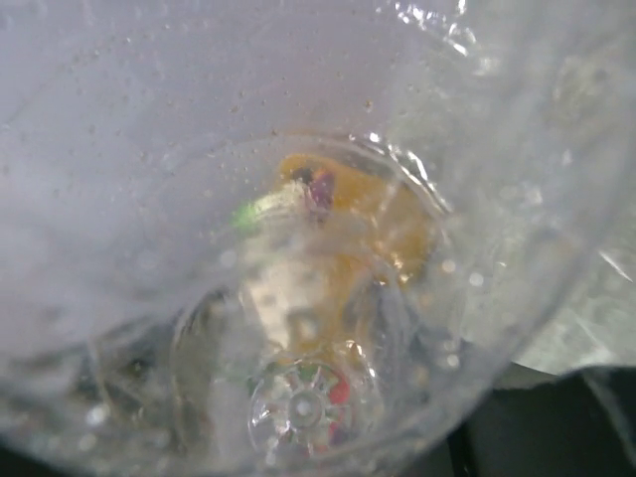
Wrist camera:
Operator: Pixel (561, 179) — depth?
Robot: 256 millimetres.
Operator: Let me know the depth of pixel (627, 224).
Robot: 212 millimetres.
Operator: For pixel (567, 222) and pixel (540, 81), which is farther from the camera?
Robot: Pixel (540, 81).
